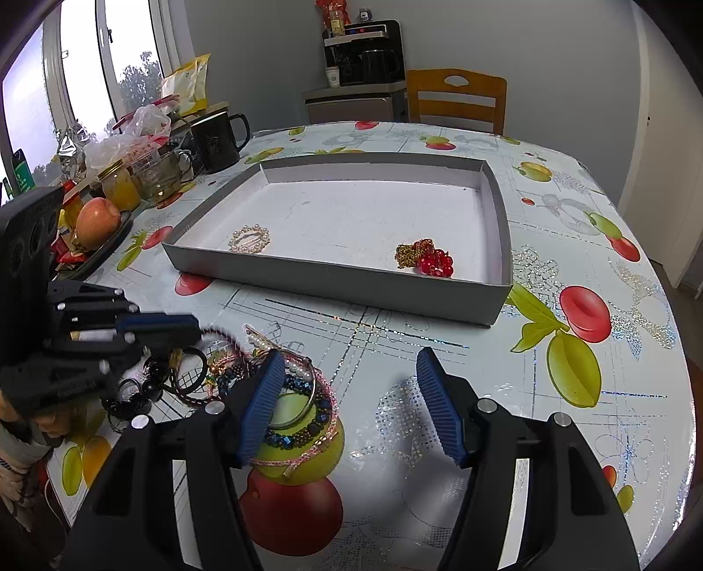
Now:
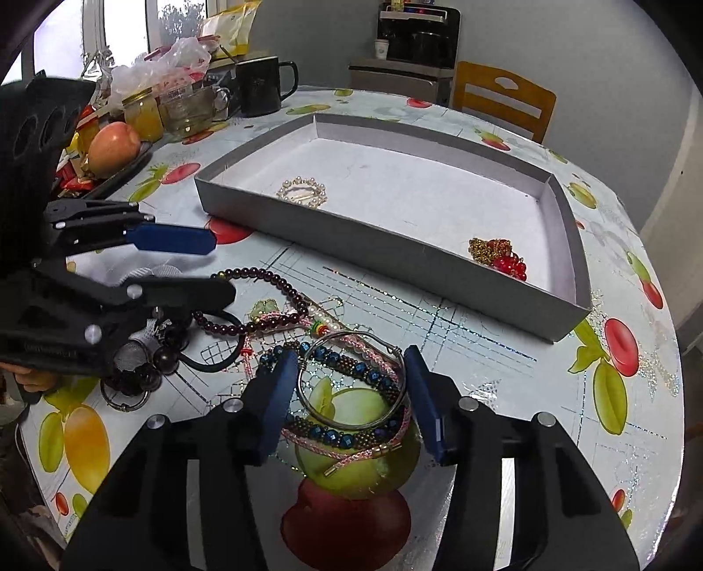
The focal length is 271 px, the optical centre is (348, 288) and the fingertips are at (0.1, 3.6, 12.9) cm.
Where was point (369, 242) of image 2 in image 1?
[301, 273]
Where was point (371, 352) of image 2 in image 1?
[299, 363]
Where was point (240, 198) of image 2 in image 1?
[200, 255]
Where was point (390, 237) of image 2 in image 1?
[316, 266]
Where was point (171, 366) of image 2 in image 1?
[156, 393]
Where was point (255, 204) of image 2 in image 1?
[211, 258]
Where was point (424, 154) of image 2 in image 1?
[362, 176]
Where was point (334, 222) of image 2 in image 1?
[272, 263]
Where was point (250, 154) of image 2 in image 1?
[207, 213]
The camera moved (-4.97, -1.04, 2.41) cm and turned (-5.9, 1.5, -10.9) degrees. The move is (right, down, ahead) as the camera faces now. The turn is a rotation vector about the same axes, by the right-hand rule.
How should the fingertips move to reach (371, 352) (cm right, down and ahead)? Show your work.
In image 1: (299, 363)
Lens distortion: small
With the camera's turn undone = (299, 363) rotated by (5.9, -1.5, 10.9) degrees = (282, 323)
Parallax in x = 282 - 371 = -89 px
Pixels from centre = 282 - 348 = -66 px
Depth = (focal length * move right - pixels from centre * move ahead) / parallax = (271 * (-4.97) - (-66) * 2.41) / (-89) = (-1346.87 - (-159.06)) / (-89) = -1187.81 / (-89) = 13.3 cm
Right of the camera = (x - centre x) * depth / focal length = (371 - 348) * 13.3 / 271 = 1.1 cm
Down from the camera = (y - centre y) * depth / focal length = (352 - 288) * 13.3 / 271 = 3.1 cm
Offset = (right, down, depth) - fingertips = (1.1, 3.1, 13.3) - (0.1, 3.6, 12.9) = (1.0, -0.5, 0.4) cm
Would closing now pinch that exact spot? maybe
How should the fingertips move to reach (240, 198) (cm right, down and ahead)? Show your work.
In image 1: (200, 255)
Lens distortion: too large to triangulate
Depth ~ 17.0 cm
Right of the camera ~ -7.4 cm
Down from the camera ~ -6.2 cm
Offset = (right, down, depth) - fingertips = (-7.4, -6.2, 17.0) - (0.1, 3.6, 12.9) = (-7.5, -9.8, 4.1) cm
Would closing now pinch that exact spot? no
